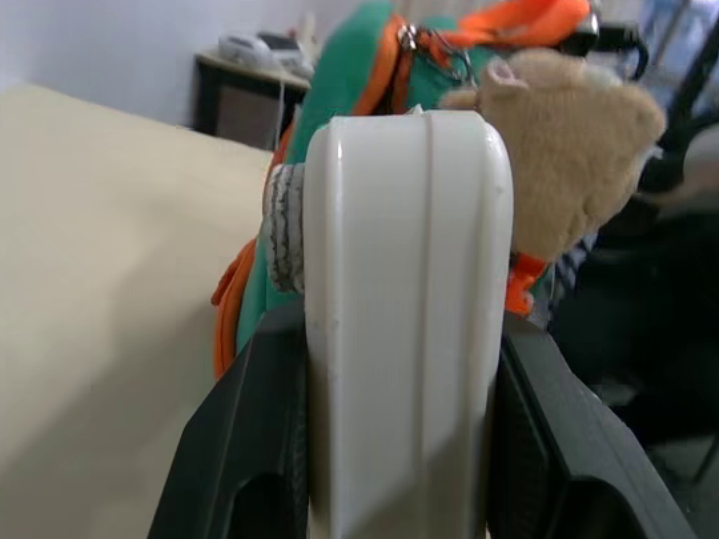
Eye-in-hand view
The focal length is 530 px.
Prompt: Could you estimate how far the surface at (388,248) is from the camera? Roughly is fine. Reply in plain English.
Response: The distance between the lens and the surface at (388,248) is 3 in.

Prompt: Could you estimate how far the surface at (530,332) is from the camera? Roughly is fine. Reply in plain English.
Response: The distance between the lens and the surface at (530,332) is 3 in.

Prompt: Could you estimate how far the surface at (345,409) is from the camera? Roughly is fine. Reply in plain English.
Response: The distance between the lens and the surface at (345,409) is 3 in.

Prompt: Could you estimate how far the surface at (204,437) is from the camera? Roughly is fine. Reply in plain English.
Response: The distance between the lens and the surface at (204,437) is 2 in.

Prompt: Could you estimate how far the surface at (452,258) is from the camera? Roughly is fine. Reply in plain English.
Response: The distance between the lens and the surface at (452,258) is 3 in.

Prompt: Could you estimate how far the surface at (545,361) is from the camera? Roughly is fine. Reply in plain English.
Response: The distance between the lens and the surface at (545,361) is 3 in.

